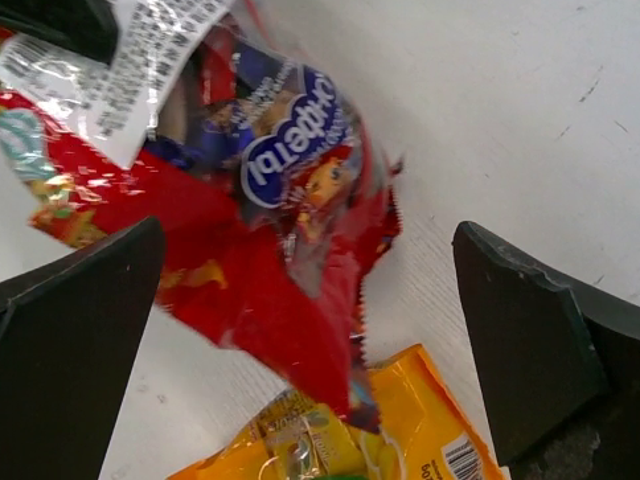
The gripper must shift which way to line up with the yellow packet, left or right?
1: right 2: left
2

